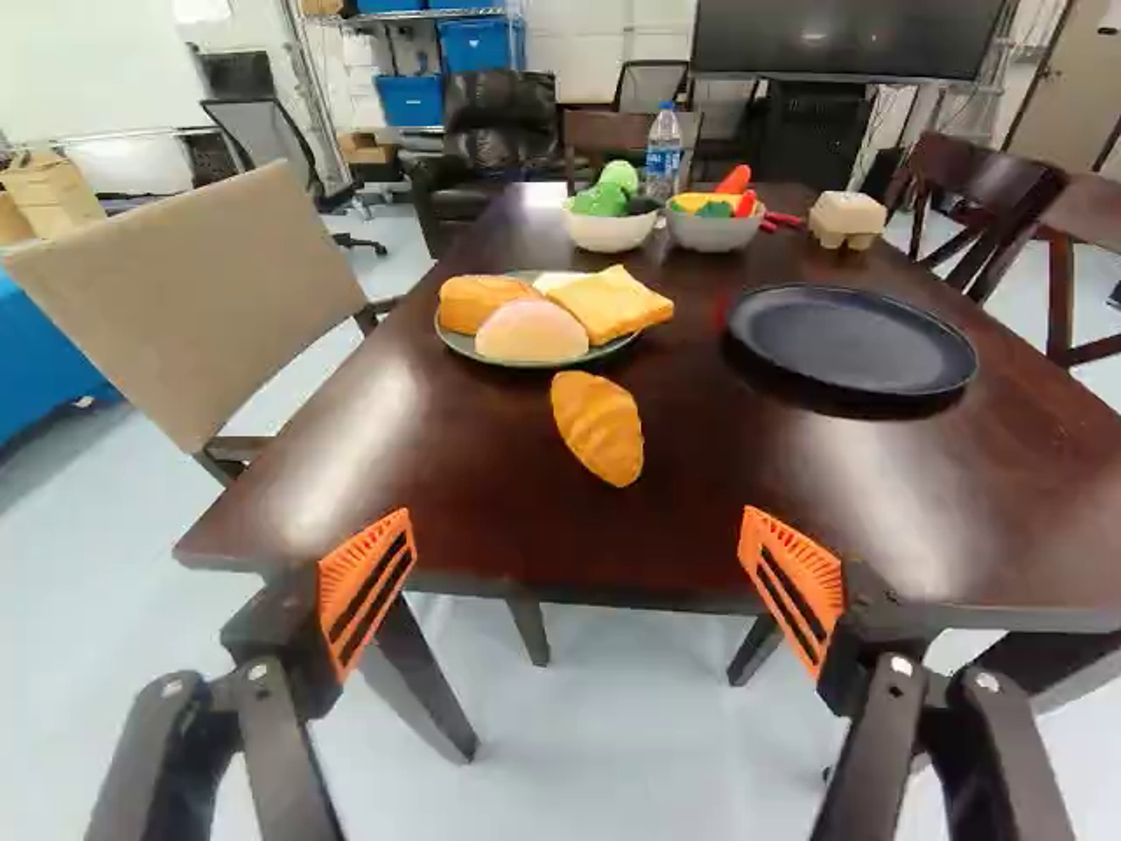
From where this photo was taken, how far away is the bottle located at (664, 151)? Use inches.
29.2 inches

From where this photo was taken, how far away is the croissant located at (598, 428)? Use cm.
31.8 centimetres

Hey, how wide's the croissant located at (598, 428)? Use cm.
6.6 centimetres

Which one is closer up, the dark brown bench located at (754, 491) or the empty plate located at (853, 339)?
The dark brown bench

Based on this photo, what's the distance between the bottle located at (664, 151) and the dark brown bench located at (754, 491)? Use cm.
70.0 centimetres

